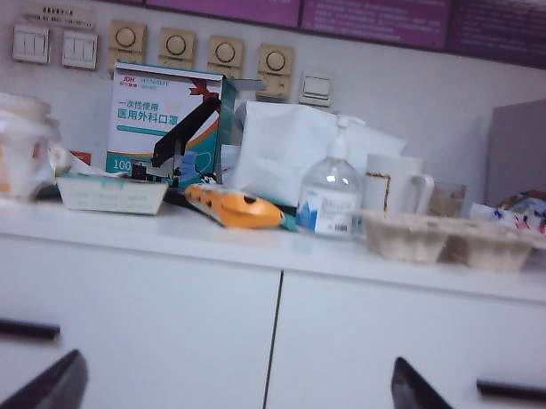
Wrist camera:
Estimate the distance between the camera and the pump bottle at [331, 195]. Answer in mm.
Around 513 millimetres.
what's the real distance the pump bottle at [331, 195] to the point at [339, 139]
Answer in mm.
Around 82 millimetres.
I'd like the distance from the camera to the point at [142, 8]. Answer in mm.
Around 1035 millimetres.
